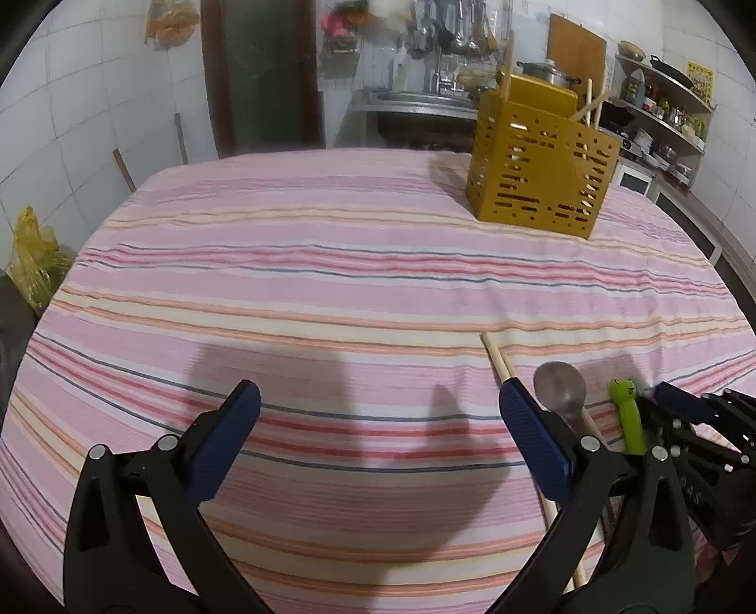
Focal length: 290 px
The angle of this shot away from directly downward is 41 degrees.
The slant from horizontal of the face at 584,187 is 88 degrees.
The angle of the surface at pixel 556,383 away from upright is 84 degrees.
